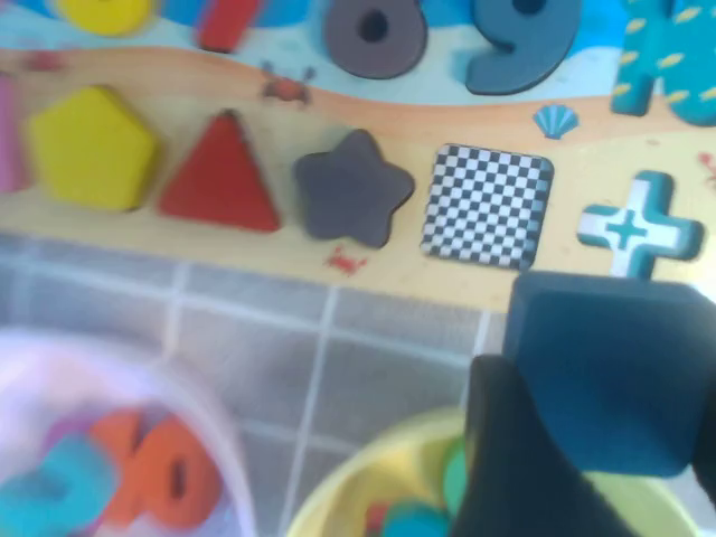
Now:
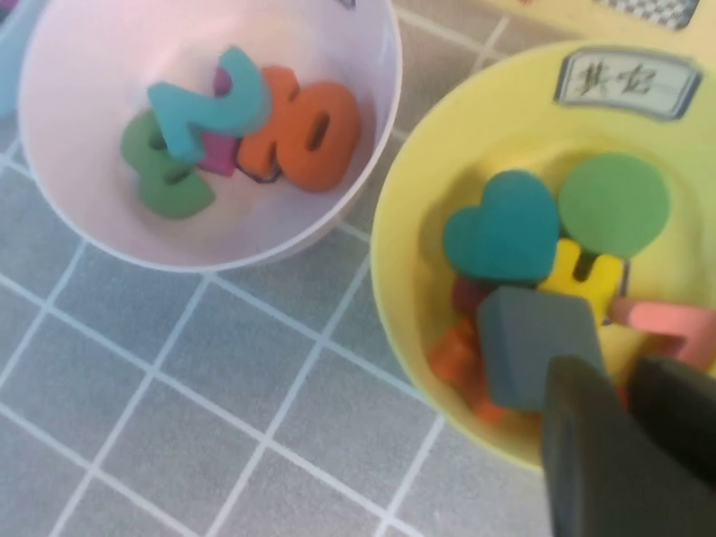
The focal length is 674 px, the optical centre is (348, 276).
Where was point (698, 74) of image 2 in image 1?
hidden
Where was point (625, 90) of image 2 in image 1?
hidden
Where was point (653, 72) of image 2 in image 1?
hidden
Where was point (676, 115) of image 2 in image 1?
hidden
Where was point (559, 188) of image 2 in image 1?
[436, 464]
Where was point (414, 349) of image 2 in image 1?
out of view
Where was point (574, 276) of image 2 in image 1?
out of view
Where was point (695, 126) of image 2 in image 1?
hidden
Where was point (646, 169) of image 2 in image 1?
hidden
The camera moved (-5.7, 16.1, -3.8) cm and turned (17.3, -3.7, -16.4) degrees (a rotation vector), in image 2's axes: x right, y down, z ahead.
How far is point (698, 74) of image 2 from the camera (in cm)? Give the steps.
In image 1: hidden, so can't triangulate
Estimated depth: about 18.7 cm
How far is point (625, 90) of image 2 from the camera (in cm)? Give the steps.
In image 1: hidden, so can't triangulate
Estimated depth: about 20.2 cm
